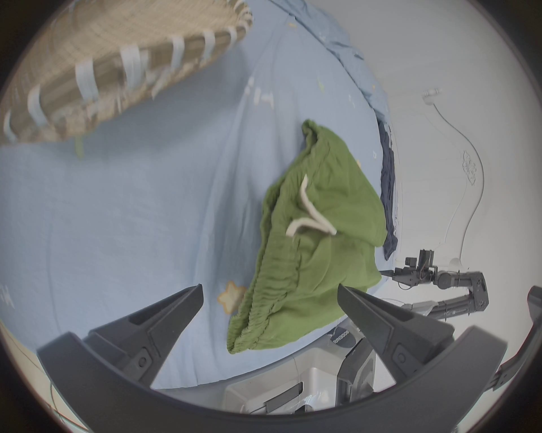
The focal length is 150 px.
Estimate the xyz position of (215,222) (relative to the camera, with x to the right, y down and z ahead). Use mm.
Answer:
(-52, 6, 133)

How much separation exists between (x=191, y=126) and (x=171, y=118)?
0.021 meters

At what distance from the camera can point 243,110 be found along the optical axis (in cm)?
14.4

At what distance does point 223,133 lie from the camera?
0.438 feet

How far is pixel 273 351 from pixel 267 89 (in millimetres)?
385

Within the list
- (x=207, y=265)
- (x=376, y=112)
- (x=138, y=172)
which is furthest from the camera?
(x=376, y=112)

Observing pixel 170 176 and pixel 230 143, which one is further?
pixel 230 143

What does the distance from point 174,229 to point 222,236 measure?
4.6cm

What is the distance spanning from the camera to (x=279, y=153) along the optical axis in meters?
0.179

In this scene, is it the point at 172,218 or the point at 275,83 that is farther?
the point at 275,83

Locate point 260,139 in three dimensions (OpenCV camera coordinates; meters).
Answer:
(-0.012, -0.092, 0.162)

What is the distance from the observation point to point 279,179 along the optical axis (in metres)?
0.169

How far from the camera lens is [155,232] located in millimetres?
101

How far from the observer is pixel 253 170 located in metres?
0.157

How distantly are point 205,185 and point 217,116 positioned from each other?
0.076 meters

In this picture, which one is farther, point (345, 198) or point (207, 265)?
point (345, 198)

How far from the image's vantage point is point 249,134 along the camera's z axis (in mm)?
152

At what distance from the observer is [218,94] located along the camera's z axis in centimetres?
12.6

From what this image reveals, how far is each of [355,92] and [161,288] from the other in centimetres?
77.4

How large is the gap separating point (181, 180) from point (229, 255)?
8.3 centimetres

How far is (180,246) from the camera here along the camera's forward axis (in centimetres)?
11.4

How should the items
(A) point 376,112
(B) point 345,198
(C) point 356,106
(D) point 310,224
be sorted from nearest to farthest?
(D) point 310,224 < (B) point 345,198 < (C) point 356,106 < (A) point 376,112

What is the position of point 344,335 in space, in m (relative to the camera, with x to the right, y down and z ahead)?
(0.180, 0.292, 0.275)
